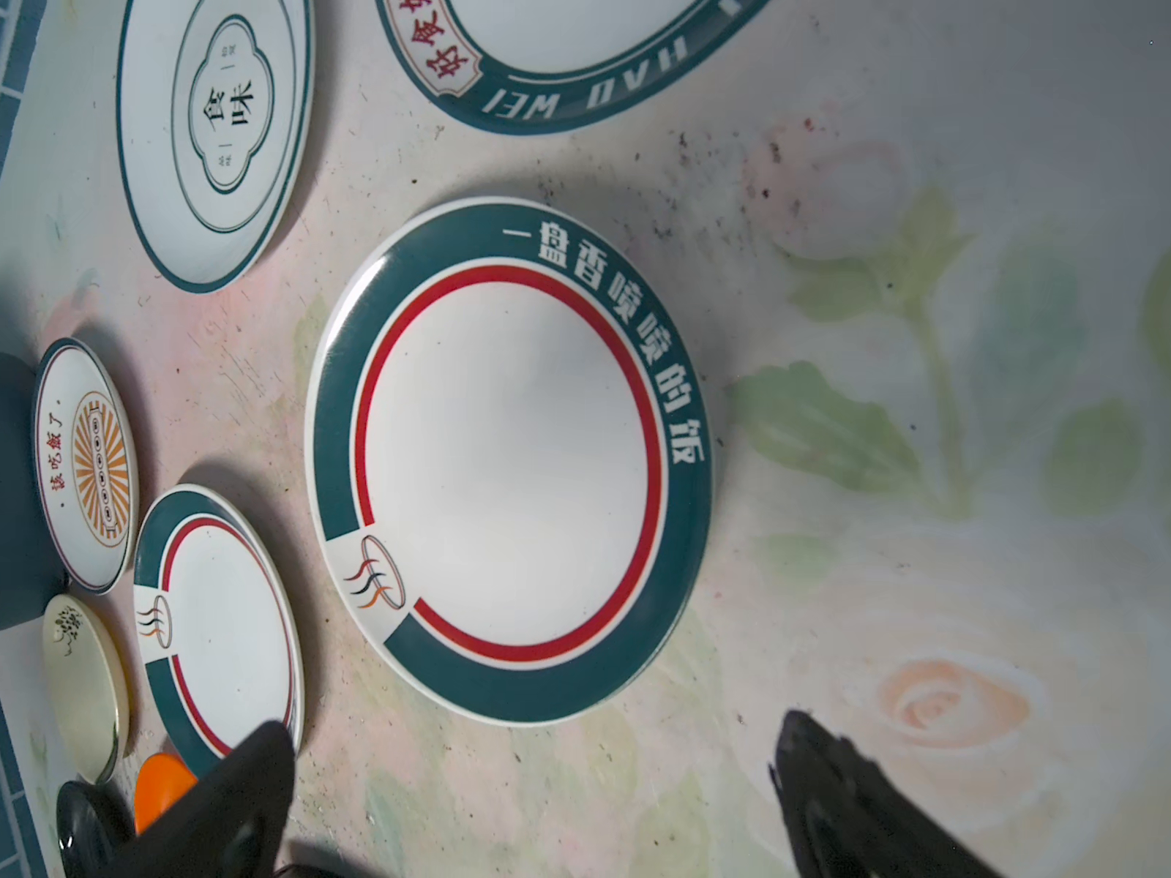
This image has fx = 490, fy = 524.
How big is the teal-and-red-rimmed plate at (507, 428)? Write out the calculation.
Physical span ≈ 17.8 cm
Edges: (509, 199), (509, 723)
Span in pixels = 723 − 199 = 524 px
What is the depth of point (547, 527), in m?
0.194
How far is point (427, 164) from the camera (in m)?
0.208
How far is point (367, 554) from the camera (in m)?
0.232
